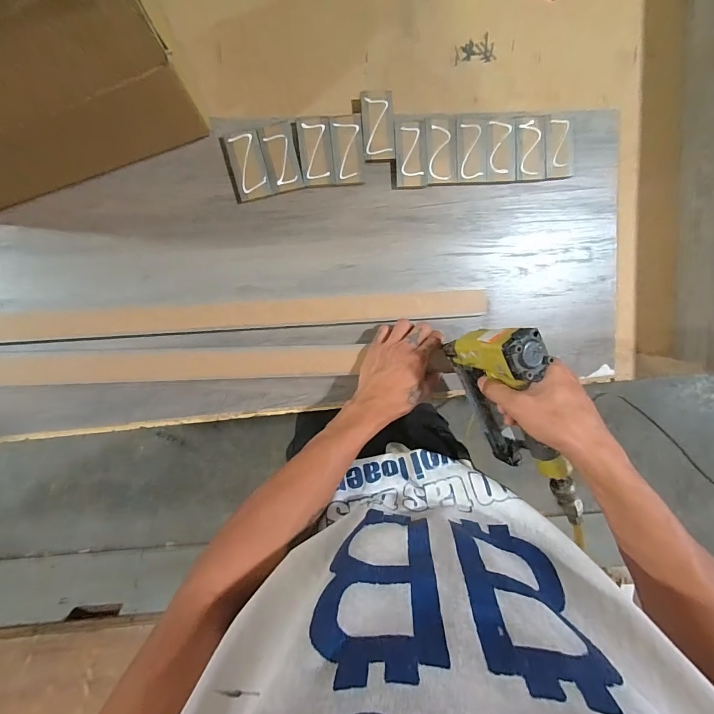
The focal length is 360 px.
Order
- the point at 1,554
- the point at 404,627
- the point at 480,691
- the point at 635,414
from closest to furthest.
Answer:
the point at 480,691, the point at 404,627, the point at 1,554, the point at 635,414

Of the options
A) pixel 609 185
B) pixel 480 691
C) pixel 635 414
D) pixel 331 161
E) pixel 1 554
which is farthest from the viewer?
pixel 635 414

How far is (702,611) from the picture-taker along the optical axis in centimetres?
27.1

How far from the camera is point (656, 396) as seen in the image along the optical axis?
5.393ft

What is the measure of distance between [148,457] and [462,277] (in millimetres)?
1311

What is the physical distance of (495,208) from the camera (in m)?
0.487

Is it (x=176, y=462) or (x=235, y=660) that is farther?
(x=176, y=462)

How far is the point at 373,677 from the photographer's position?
18.5 cm

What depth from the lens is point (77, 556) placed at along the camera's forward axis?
4.351 ft

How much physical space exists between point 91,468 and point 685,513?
2.643 metres

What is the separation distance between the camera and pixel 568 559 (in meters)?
0.290

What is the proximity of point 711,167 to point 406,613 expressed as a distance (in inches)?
25.58

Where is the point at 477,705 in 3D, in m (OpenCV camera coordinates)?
(0.058, 0.168, 0.173)

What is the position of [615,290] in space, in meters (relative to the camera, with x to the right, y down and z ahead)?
(0.376, -0.097, 0.518)

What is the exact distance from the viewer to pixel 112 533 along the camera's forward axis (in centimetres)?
134.5

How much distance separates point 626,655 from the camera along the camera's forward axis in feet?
0.751

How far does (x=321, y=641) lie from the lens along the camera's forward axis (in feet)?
0.697

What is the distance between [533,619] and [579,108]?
0.600 meters

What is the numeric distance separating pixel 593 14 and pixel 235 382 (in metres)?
0.693

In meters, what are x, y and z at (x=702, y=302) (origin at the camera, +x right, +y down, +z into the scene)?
(0.481, -0.076, 0.497)

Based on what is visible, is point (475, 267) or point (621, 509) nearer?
point (621, 509)

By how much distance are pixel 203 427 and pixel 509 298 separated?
1.186 meters

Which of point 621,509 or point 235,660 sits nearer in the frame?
point 235,660
